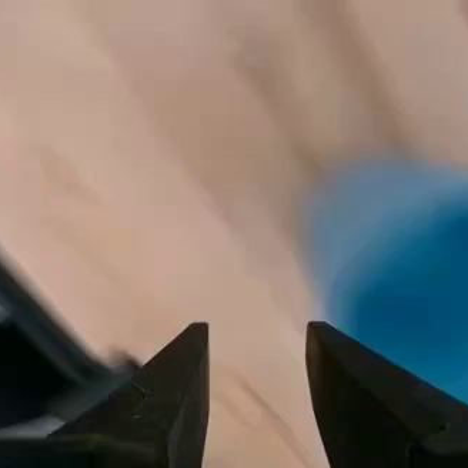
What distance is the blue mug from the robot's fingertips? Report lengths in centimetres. 17.8 cm.
